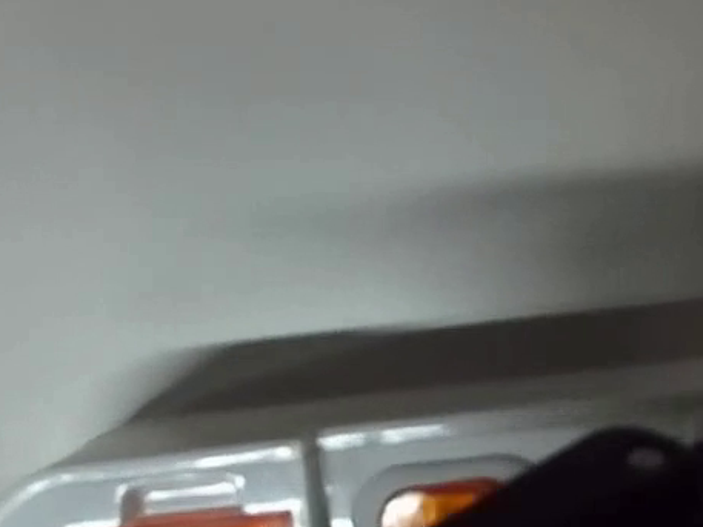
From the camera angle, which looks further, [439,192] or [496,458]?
[439,192]

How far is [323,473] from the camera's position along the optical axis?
0.555 ft

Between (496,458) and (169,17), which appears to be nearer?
(496,458)

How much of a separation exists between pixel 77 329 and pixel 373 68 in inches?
2.72

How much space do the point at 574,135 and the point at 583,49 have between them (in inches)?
0.59

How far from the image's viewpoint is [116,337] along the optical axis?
0.212m

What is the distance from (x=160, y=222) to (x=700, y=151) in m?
0.095

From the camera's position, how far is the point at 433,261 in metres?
0.199

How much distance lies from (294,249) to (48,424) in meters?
0.053

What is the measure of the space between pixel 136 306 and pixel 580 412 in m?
0.086

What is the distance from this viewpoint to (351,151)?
0.201 meters

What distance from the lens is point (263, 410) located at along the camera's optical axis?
19.7 centimetres

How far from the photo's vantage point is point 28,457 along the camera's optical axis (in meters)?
0.216

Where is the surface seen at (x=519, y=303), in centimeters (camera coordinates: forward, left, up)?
(19.7, -2.9, -0.7)

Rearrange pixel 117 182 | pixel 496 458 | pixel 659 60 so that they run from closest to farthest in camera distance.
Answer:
pixel 496 458 < pixel 659 60 < pixel 117 182

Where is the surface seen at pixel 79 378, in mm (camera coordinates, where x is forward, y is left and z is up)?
(214, 46, -20)

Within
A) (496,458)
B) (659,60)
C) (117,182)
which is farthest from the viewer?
(117,182)

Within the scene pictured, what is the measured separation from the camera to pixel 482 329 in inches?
7.82

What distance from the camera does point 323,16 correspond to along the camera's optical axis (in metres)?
0.200

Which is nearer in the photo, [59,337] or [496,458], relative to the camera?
[496,458]

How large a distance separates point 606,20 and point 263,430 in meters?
0.089

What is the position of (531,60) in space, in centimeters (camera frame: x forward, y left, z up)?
(19.4, -3.1, 3.5)

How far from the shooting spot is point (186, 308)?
0.209 meters
